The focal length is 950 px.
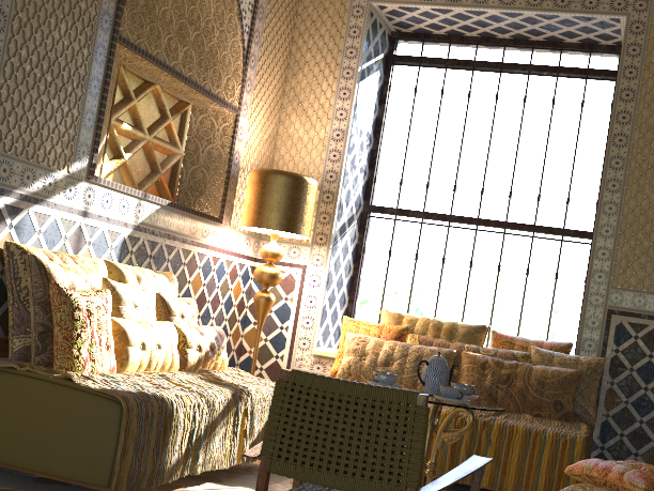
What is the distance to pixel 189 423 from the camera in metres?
6.71

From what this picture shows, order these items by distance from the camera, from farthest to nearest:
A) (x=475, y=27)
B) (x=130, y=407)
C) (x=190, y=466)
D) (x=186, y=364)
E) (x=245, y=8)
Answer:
1. (x=475, y=27)
2. (x=245, y=8)
3. (x=186, y=364)
4. (x=190, y=466)
5. (x=130, y=407)

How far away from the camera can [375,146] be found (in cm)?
1153

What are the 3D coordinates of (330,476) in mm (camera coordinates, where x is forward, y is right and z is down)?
(3600, 14, 886)

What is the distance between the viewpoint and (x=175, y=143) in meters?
9.32

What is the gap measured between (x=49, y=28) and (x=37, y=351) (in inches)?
91.0

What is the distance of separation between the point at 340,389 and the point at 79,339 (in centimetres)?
322

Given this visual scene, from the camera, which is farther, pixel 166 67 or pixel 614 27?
pixel 614 27

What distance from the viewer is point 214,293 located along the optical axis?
9902 mm

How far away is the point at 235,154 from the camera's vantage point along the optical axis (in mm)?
9965

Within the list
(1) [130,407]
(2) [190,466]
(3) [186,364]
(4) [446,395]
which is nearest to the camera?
(1) [130,407]

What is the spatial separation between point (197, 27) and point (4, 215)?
304cm

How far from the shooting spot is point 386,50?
455 inches

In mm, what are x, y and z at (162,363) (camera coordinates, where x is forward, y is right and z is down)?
(7393, -1279, 919)

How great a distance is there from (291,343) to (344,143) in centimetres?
231

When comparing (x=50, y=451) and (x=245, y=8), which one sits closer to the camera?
(x=50, y=451)

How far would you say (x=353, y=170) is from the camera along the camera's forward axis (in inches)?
431

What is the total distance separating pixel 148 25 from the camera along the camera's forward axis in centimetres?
809

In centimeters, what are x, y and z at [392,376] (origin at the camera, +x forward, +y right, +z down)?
(682, 48, 95)

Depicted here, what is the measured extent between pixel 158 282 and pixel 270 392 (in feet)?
4.45

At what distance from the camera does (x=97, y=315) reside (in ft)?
21.6

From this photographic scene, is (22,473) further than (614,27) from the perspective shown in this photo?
No

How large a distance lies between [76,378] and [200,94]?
3834 millimetres
